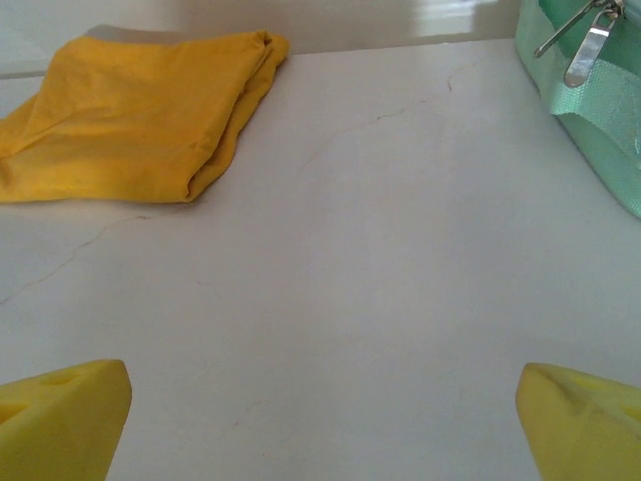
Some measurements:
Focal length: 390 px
Operator: Estimate how far from the lens the point at x=179, y=149 is. (Unit: centimetres) Use a full sentence.
Robot: The range from the camera to the point at x=179, y=149 is 27.8 centimeters.
Operator: Which sits in front relative to the camera, the point at x=404, y=84 or the point at x=230, y=303? Use a full sentence.
Robot: Of the point at x=230, y=303 and the point at x=404, y=84, the one nearer the lens is the point at x=230, y=303.
Operator: Using depth, how far is the point at x=559, y=37 from the point at x=404, y=84, in centimetres? Use a full sentence.
Robot: The direct distance between the point at x=559, y=37 and the point at x=404, y=84 works out to 13.2 centimeters.
